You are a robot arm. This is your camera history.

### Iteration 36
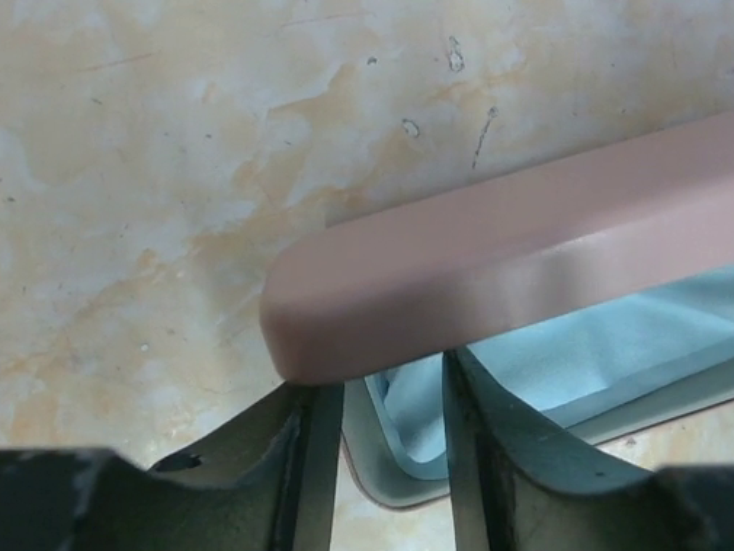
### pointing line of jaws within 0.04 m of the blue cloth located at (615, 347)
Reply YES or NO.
NO

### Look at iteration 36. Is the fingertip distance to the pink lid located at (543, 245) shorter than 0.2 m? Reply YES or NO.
YES


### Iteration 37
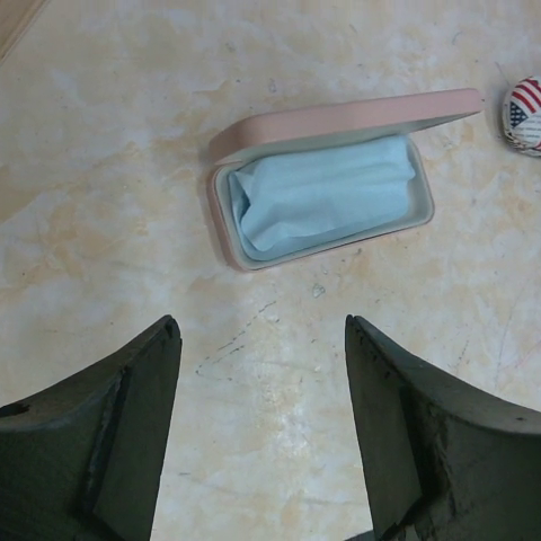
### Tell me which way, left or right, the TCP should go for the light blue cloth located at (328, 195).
Right

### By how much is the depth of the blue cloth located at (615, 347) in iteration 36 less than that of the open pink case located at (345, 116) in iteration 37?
0.051 m

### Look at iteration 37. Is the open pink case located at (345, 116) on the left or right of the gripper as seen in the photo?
Right

